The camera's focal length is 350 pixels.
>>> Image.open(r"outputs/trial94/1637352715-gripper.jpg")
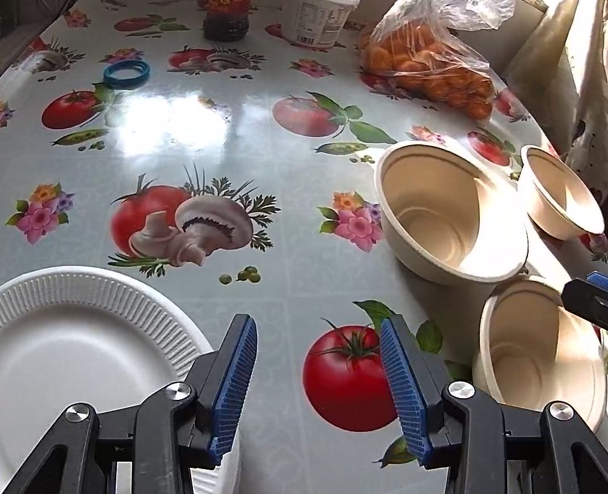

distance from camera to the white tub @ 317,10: 396 mm
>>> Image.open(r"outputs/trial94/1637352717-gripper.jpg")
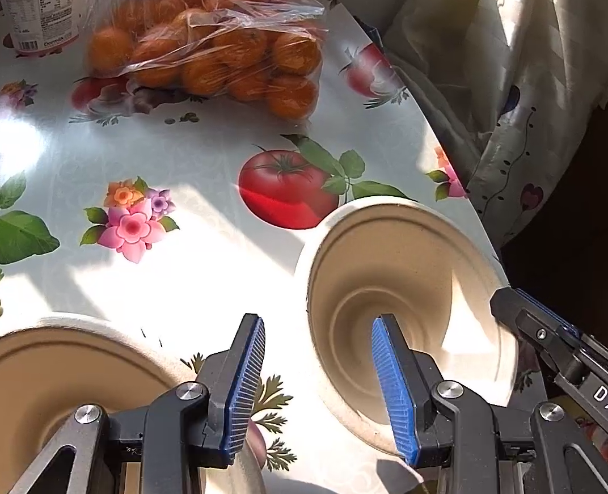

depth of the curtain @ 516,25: 303 mm
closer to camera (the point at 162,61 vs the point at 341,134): The point at 162,61
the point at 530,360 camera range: 206 mm
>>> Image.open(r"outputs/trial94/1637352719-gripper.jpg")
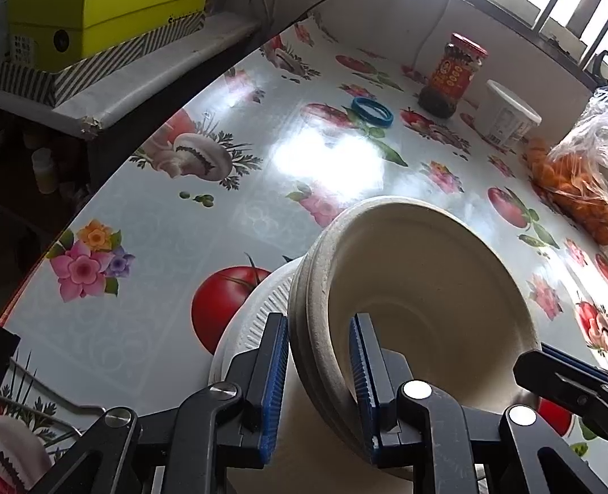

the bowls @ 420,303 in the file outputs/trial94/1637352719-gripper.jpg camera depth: 182 mm
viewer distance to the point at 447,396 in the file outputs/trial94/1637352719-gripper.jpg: 75 mm
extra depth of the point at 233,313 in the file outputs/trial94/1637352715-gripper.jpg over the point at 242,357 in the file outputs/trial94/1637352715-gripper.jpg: 102 mm
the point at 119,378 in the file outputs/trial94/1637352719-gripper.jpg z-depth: 148 mm
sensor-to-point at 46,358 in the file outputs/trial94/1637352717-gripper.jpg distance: 99 mm
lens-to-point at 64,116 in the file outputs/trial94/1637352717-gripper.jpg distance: 203 mm
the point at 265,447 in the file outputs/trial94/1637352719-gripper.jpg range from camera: 70 mm
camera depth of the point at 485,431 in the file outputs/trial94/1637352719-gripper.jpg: 66 mm
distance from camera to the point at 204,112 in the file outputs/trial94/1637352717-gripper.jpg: 243 mm
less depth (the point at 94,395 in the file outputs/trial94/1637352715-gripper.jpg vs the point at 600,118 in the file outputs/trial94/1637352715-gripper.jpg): The point at 94,395 in the file outputs/trial94/1637352715-gripper.jpg
